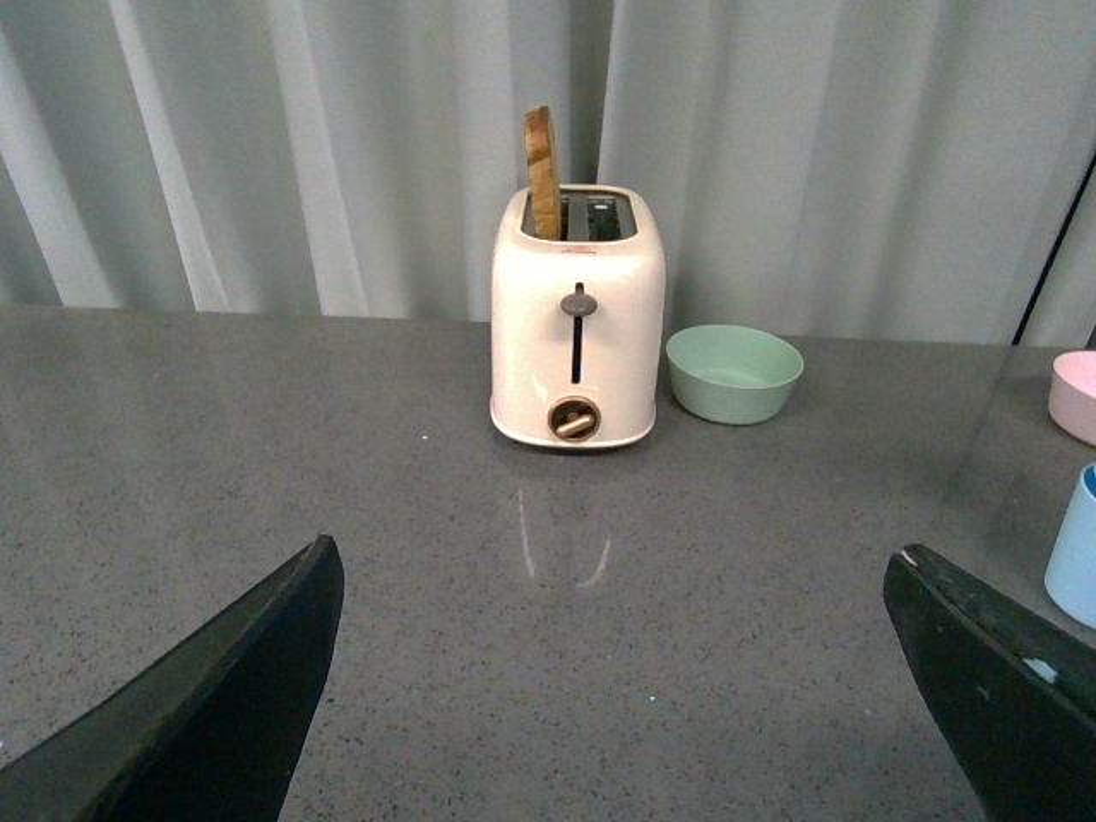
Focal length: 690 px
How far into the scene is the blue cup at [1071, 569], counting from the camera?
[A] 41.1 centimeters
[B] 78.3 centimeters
[A] 41.1 centimeters
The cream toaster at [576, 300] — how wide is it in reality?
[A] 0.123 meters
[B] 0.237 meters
[A] 0.123 meters
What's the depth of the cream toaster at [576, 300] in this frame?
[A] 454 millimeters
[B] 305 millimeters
[A] 454 millimeters
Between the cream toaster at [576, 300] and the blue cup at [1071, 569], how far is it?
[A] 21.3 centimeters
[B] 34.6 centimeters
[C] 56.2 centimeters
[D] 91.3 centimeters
[B] 34.6 centimeters
